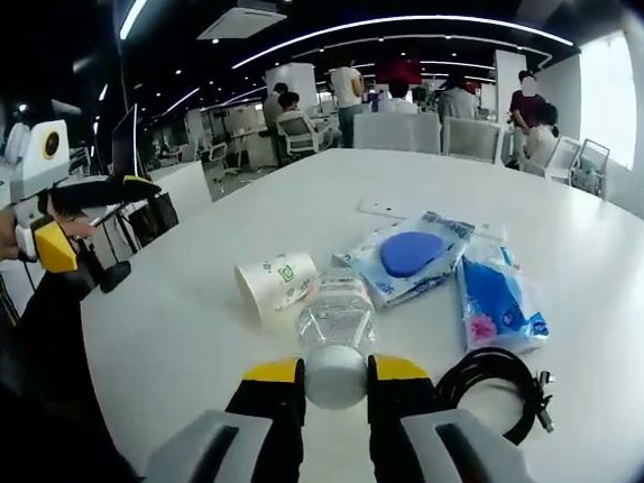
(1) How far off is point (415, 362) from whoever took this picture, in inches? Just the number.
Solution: 7.8
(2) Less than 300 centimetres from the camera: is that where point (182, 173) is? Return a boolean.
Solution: true
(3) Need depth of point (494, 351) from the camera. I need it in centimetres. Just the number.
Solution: 16.7
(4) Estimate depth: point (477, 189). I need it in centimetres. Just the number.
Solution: 53.8
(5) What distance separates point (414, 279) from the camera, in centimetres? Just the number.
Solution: 28.3
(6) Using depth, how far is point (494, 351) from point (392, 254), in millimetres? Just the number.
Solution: 194
